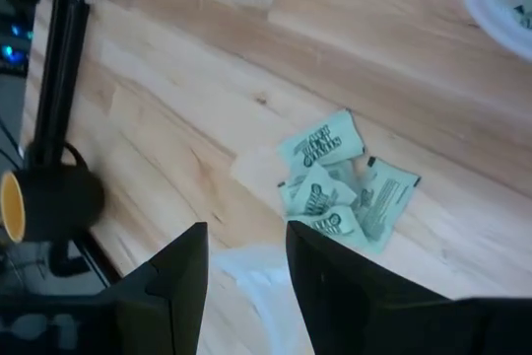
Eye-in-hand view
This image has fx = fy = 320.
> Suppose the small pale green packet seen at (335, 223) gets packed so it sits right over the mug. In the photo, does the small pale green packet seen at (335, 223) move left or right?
left
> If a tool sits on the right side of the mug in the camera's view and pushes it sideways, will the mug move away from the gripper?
yes
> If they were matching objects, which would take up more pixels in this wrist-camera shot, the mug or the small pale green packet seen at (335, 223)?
the small pale green packet
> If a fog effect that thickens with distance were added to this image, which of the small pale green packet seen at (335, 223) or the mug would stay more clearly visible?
the small pale green packet
